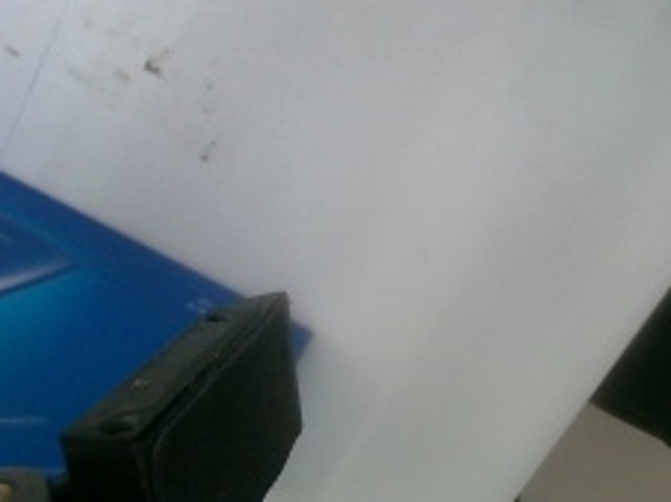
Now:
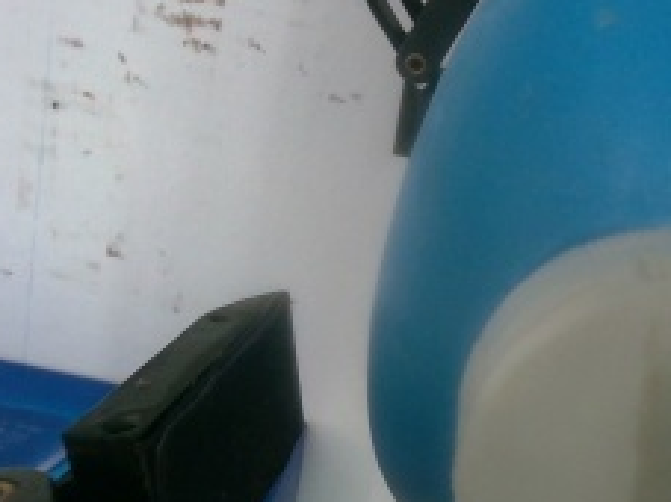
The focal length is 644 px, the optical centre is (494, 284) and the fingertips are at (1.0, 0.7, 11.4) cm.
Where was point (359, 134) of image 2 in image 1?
[483, 21]
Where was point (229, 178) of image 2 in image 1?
[318, 23]
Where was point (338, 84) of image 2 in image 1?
out of view
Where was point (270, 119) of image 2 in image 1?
out of view
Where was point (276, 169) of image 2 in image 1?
[376, 31]
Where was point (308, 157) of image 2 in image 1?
[417, 29]
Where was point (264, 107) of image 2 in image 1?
out of view
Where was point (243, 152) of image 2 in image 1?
out of view
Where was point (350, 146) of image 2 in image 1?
[468, 31]
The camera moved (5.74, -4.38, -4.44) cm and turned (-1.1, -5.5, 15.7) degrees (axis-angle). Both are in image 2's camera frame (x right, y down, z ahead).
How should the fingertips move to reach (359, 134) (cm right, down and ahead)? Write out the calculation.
Same point in image 1: (483, 21)
Lens distortion: small
Without the rotation = (483, 21) rotated by (1.1, 5.5, -15.7) degrees = (471, 12)
Parallax in y = 12 - 134 = -122 px
Pixels from centre = 12 - 284 = -272 px
Depth = (focal length · move down - pixels from centre · move ahead) / parallax = (644 · (-4.38) - (-272) · (-4.44)) / (-122) = (-2820.72 - 1207.68) / (-122) = -4028.4 / (-122) = 33.0 cm
Right of the camera = (x - centre x) · depth / focal length = (359 - 494) · 33.0 / 644 = -6.9 cm
Down from the camera = (y - centre y) · depth / focal length = (134 - 284) · 33.0 / 644 = -7.7 cm
Offset = (right, down, depth) - fingertips = (-6.9, -7.7, 33.0) - (1.0, 0.7, 11.4) = (-7.9, -8.4, 21.6) cm
Would the fingertips close on that exact spot? no
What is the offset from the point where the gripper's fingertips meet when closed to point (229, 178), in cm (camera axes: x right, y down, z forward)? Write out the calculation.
Same point in image 1: (318, 23)
Lens distortion: small
Without the rotation = (318, 23) rotated by (1.1, 5.5, -15.7) degrees = (317, 64)
Parallax in y = 64 - 178 = -114 px
Pixels from centre = 64 - 284 = -220 px
Depth = (focal length · move down - pixels from centre · move ahead) / parallax = (644 · (-4.38) - (-220) · (-4.44)) / (-114) = (-2820.72 - 976.8) / (-114) = -3797.52 / (-114) = 33.3 cm
Right of the camera = (x - centre x) · depth / focal length = (229 - 494) · 33.3 / 644 = -13.7 cm
Down from the camera = (y - centre y) · depth / focal length = (178 - 284) · 33.3 / 644 = -5.5 cm
Offset = (right, down, depth) - fingertips = (-13.7, -5.5, 33.3) - (1.0, 0.7, 11.4) = (-14.7, -6.2, 21.9) cm
Would the fingertips close on that exact spot? no
